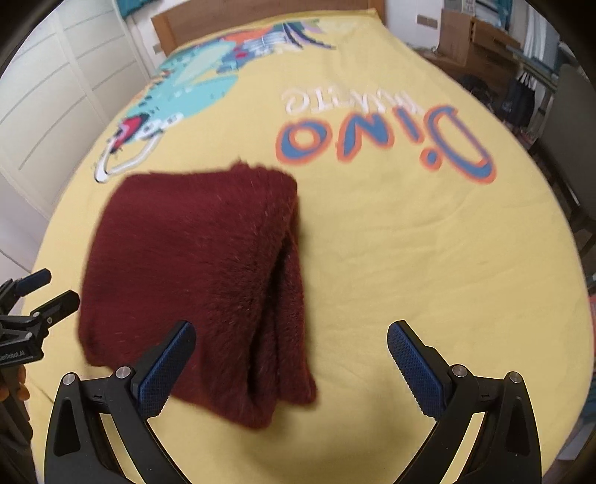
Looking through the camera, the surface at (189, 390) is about 0.134 meters away.
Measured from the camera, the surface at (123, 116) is 0.625 meters away.
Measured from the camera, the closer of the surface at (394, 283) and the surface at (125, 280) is the surface at (125, 280).
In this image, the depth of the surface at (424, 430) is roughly 0.134 meters.
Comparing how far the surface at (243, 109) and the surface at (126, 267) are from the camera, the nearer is the surface at (126, 267).
